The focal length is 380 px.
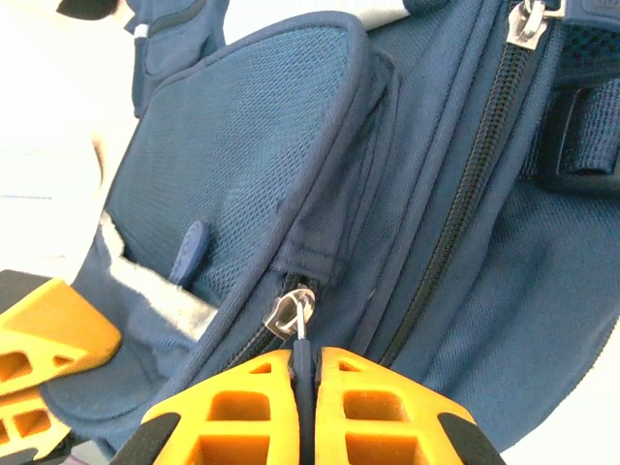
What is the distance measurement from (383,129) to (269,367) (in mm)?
72

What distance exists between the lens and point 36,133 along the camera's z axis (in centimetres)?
63.3

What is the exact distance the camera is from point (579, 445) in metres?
0.169

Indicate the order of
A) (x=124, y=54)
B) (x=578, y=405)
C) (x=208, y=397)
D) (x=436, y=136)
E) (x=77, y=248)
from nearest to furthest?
(x=208, y=397) < (x=436, y=136) < (x=578, y=405) < (x=124, y=54) < (x=77, y=248)

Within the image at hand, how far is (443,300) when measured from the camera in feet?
0.436

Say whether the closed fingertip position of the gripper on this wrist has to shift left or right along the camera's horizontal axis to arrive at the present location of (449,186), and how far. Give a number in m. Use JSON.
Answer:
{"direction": "right", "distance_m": 0.041}

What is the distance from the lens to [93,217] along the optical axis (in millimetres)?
546

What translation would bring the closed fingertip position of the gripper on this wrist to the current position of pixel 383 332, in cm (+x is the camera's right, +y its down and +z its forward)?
(2.4, -0.1, 2.9)

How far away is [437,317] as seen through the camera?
0.135 meters

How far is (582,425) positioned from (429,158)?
0.493ft

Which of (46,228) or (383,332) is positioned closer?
(383,332)

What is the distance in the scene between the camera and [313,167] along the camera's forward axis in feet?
0.324

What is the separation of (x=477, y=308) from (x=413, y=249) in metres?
0.052

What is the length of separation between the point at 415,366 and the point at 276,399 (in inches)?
3.42

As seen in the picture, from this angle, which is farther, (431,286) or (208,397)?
(431,286)

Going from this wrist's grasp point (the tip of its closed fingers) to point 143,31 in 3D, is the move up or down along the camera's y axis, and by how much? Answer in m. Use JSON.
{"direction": "up", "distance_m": 0.178}

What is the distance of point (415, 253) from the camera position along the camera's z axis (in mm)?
117

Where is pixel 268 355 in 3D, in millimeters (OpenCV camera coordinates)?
(-9, 28, 86)

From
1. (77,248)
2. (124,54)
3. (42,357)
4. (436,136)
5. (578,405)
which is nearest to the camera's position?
(436,136)

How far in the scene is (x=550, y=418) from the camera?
17.6cm

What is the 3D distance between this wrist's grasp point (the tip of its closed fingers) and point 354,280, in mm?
30

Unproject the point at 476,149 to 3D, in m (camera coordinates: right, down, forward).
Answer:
(0.048, -0.023, 0.109)

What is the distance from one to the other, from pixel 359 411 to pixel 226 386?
0.085 feet

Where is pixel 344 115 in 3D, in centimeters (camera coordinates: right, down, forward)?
(1.0, -3.0, 10.1)

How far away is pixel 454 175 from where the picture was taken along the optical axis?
0.370 feet

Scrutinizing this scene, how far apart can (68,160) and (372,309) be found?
525 millimetres

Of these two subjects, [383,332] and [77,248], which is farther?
[77,248]
